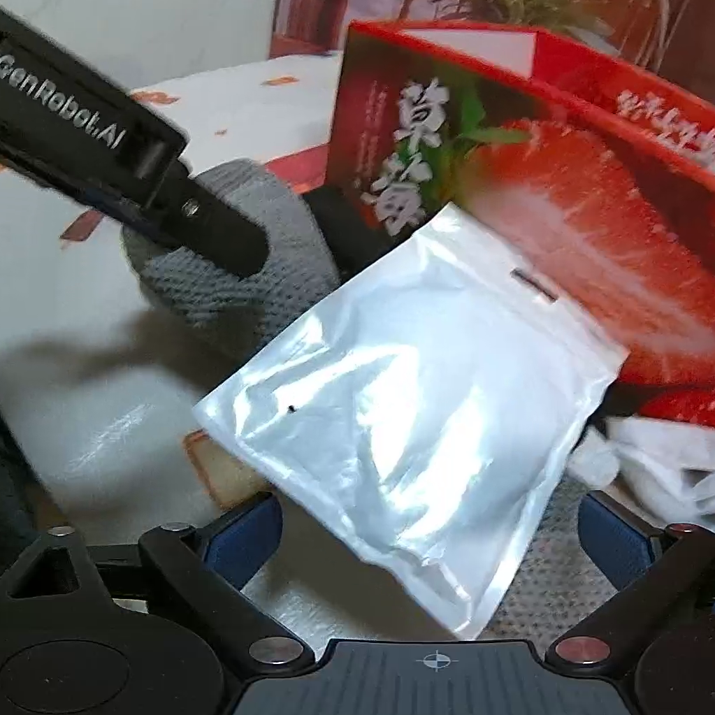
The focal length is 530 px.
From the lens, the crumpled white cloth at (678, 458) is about two hundred seven millimetres away.
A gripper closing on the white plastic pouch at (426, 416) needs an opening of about one hundred four millimetres.
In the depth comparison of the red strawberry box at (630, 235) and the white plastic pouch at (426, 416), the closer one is the white plastic pouch.
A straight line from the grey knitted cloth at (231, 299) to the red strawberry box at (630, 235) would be one hundred sixty millimetres long.
